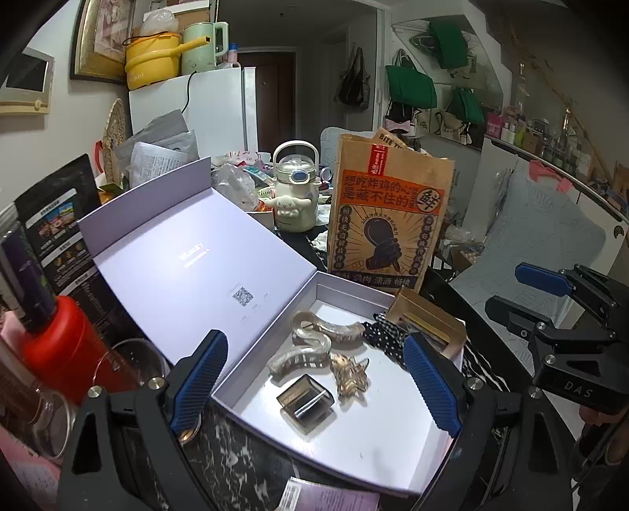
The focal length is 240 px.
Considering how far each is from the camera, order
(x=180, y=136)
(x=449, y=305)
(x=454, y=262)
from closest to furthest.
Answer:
(x=449, y=305) < (x=180, y=136) < (x=454, y=262)

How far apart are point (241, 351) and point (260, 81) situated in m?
3.856

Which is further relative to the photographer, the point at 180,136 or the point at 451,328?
the point at 180,136

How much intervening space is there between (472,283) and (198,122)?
3.837ft

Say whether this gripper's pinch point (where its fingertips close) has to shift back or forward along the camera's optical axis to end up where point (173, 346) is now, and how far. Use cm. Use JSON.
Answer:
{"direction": "forward", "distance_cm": 7.2}

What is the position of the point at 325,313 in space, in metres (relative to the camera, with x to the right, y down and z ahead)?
(0.017, 0.070, 0.349)

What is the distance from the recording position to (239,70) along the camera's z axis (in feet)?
2.158

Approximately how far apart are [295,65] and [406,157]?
387.0cm

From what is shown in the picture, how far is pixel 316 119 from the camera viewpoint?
109.19 inches

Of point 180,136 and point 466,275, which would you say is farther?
point 466,275

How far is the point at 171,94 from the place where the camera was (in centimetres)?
59.7

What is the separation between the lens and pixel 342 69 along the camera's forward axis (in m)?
1.890

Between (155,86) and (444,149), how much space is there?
2256 mm

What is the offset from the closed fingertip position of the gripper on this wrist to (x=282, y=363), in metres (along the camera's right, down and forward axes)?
(-0.035, 0.076, 0.126)

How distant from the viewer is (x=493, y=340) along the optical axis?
300mm

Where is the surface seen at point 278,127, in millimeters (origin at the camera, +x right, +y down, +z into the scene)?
(-554, -2166, 3297)

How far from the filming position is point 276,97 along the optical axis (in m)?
3.006

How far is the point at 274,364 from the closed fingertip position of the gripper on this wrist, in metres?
0.150

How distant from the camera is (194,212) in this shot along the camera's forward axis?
31.2 cm

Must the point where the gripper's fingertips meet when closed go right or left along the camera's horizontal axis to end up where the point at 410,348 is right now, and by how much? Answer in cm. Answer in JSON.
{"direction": "right", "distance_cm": 4.6}

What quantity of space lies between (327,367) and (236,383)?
111mm

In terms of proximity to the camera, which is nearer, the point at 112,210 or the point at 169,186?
the point at 112,210

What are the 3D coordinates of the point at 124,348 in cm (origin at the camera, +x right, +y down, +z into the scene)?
(-18.5, 8.0, 17.2)

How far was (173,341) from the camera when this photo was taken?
205mm

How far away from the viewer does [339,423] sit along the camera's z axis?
0.221m

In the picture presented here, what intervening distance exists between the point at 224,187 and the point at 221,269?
19.0 cm

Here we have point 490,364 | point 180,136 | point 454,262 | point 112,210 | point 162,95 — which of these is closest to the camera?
point 112,210
